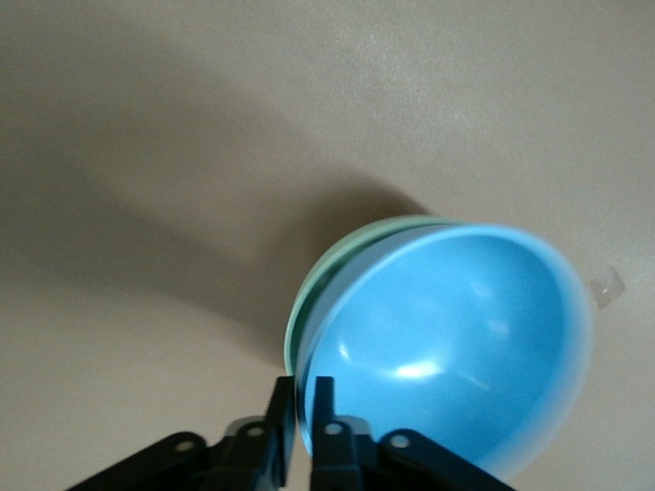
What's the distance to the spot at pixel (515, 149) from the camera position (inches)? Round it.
9
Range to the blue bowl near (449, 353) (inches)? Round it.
8
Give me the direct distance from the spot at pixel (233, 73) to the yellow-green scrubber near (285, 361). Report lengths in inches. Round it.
no yellow-green scrubber in view
